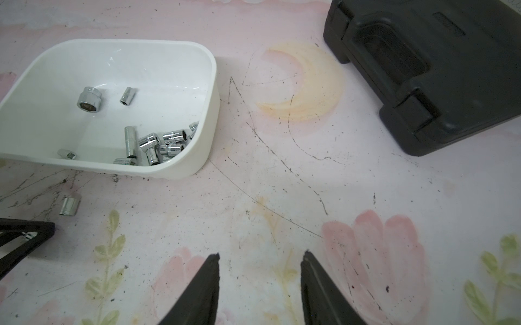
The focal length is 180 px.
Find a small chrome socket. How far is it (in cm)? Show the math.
Position in the image: (89, 100)
Edges: (86, 111), (94, 87)
Apparent size = sqrt((94 - 86)^2 + (111 - 87)^2) = 25 px
Physical size ≈ 3.6 cm
Depth = focal length * physical size / apparent size = 180 * 3.6 / 25 = 25.9 cm
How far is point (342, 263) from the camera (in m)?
0.192
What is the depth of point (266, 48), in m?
0.316
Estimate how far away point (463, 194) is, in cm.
21.0
